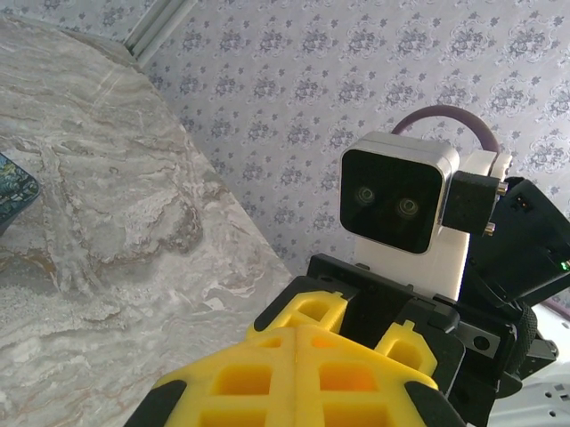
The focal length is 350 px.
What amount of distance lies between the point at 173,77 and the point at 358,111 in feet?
1.342

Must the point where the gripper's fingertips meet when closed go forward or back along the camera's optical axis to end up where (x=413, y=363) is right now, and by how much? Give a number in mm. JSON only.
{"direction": "forward", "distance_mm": 25}

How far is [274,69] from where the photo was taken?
68.4 centimetres

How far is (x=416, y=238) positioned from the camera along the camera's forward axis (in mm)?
143

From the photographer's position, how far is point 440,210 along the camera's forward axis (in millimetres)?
133

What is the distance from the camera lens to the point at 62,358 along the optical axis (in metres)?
0.310

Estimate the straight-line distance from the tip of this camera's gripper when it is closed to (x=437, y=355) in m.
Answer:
0.056

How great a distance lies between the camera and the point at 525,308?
219 mm

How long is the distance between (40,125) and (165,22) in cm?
40.6

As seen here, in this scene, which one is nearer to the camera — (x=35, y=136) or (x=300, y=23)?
(x=35, y=136)

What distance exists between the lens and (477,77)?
58.2 cm

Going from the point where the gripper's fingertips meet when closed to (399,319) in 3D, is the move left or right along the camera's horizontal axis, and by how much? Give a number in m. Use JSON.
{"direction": "right", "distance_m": 0.040}

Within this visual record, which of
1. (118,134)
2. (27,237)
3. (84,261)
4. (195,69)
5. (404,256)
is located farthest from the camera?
(195,69)

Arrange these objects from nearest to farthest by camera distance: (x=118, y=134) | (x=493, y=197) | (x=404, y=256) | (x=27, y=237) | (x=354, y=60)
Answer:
(x=493, y=197) < (x=404, y=256) < (x=27, y=237) < (x=118, y=134) < (x=354, y=60)

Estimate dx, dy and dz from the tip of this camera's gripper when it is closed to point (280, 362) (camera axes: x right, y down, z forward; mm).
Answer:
(-3, -5, -23)

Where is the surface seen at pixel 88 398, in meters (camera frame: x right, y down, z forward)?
(-0.180, 0.165, 0.309)

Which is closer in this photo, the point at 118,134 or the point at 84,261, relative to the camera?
the point at 84,261

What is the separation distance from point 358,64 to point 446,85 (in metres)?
0.158

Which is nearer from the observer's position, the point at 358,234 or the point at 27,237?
the point at 358,234

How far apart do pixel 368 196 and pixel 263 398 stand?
0.102 metres

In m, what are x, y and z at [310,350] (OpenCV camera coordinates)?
(0.004, 0.029, 0.074)

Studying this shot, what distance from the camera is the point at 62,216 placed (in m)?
0.385

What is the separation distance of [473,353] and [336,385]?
104 mm

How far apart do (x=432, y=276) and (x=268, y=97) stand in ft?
2.025

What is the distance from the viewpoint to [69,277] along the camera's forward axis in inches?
13.96

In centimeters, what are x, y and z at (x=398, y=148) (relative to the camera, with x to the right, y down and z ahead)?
(4.3, -2.6, 13.7)

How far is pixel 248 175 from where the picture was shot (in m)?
0.759
